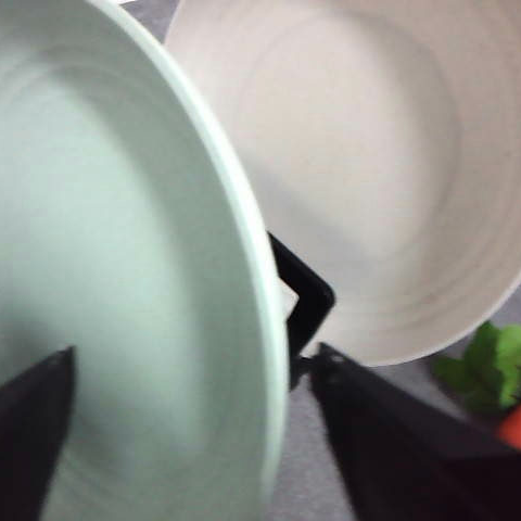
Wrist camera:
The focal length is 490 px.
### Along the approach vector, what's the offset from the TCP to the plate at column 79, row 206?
It's 0.060 meters.

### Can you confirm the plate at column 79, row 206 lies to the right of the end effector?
no

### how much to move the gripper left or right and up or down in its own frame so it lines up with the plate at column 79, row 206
Go 0.042 meters to the left and 0.027 meters up.

